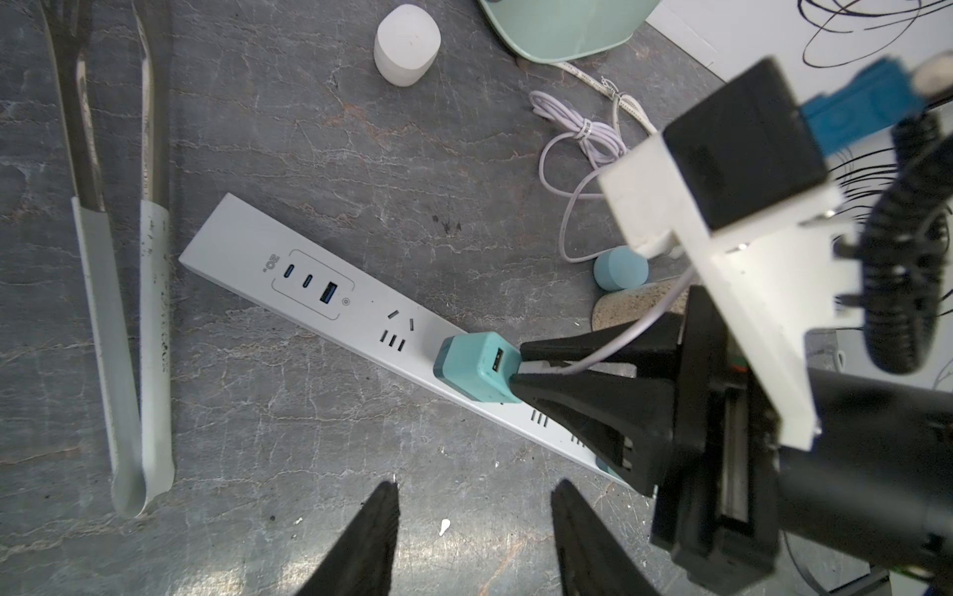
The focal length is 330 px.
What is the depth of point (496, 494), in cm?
26.4
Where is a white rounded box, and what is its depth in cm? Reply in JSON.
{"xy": [407, 43], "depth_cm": 25.8}
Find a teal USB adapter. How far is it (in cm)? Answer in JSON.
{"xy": [472, 374], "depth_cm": 17.6}
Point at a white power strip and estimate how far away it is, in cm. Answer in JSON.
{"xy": [247, 252], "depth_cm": 18.6}
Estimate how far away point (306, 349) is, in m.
0.220
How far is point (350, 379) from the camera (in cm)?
22.9
